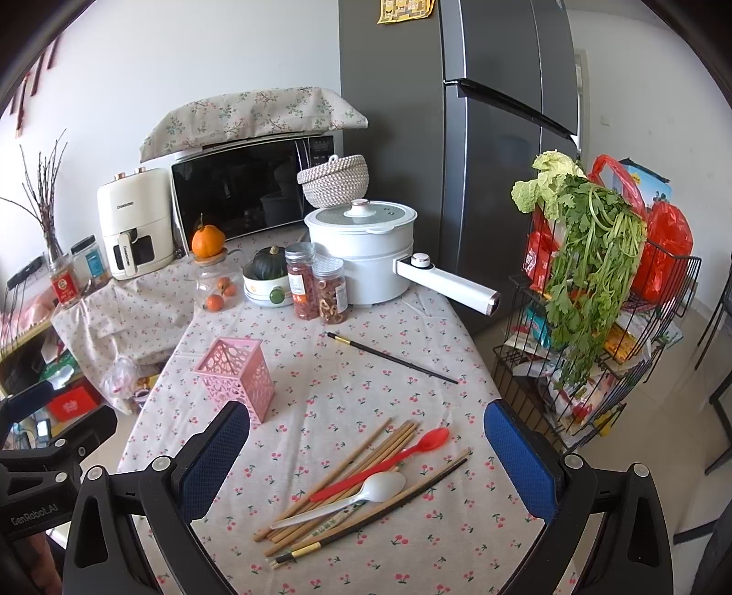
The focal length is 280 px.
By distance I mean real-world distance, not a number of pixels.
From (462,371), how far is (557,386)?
15.8cm

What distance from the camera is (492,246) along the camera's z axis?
29.88 inches

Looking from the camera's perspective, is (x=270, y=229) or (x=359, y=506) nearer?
(x=359, y=506)

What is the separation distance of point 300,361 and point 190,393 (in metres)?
0.21

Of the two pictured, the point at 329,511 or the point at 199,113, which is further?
the point at 199,113

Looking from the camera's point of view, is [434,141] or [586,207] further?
[434,141]

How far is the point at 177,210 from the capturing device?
557 mm

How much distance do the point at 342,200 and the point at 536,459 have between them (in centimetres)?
62.7

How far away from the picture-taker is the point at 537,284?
0.44 m

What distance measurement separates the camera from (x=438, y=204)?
684 mm

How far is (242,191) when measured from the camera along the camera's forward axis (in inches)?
24.39

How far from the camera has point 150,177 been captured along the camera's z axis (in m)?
0.51

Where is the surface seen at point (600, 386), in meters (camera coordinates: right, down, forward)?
(0.385, 0.107, 0.340)

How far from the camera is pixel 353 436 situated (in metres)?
0.35

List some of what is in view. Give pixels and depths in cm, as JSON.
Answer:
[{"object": "grey fridge", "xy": [457, 159], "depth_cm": 57.0}, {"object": "microwave", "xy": [251, 183], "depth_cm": 62.3}, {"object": "single black chopstick", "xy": [393, 359], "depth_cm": 46.3}, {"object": "table", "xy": [320, 389], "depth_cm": 41.9}, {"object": "white pot", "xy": [366, 256], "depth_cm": 51.4}, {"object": "wooden chopsticks", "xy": [375, 458], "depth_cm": 31.7}]

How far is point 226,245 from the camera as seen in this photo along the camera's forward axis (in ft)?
2.28

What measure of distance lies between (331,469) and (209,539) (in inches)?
7.18

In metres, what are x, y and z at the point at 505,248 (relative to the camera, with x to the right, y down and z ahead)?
(0.439, -0.237, 0.809)
